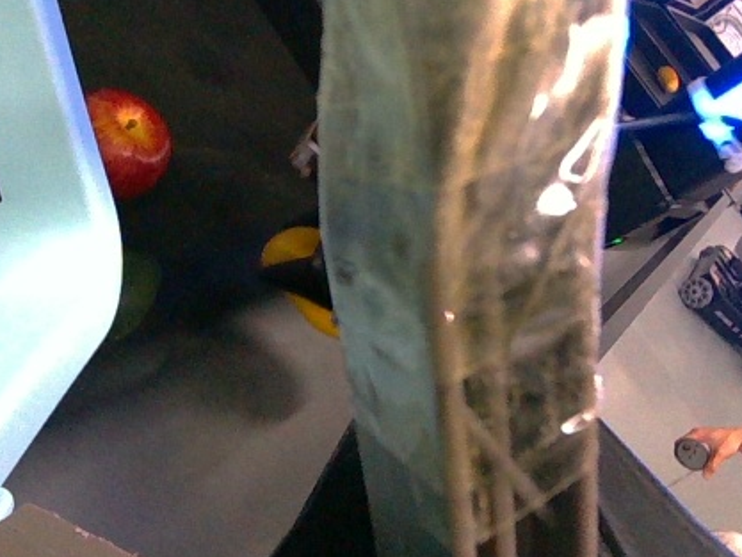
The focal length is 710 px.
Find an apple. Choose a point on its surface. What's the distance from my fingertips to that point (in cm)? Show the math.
Where the fingertips would meet: pixel (454, 361), depth ~ 10.2 cm
Apple: pixel (129, 139), depth ~ 49.9 cm
Forward = object depth - fingertip depth = 49.9 - 10.2 = 39.7 cm
Right of the fingertips ~ -18.8 cm
Down from the fingertips ~ -8.4 cm
Total distance = sqrt(forward**2 + right**2 + down**2) = sqrt(39.7**2 + (-18.8)**2 + (-8.4)**2) = 44.7 cm
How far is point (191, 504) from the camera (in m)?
0.446
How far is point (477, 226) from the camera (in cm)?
5.4
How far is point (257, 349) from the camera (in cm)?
54.9
